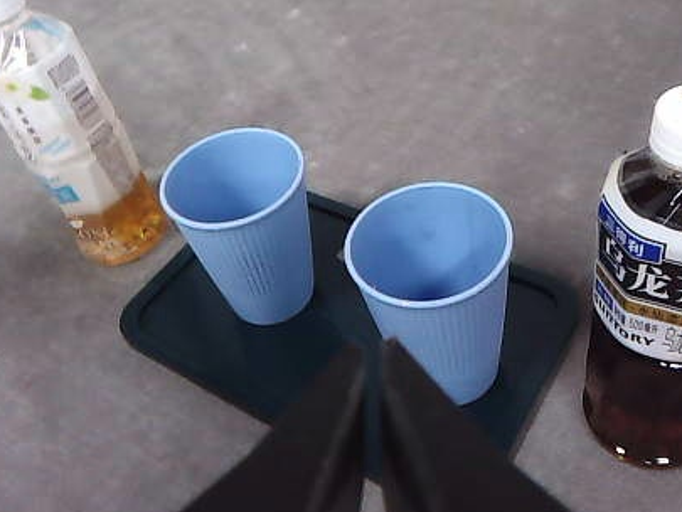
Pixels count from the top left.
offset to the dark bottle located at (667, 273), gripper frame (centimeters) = 10.7 to the right, 5.7 down, 14.0 forward
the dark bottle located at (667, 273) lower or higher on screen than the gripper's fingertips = higher
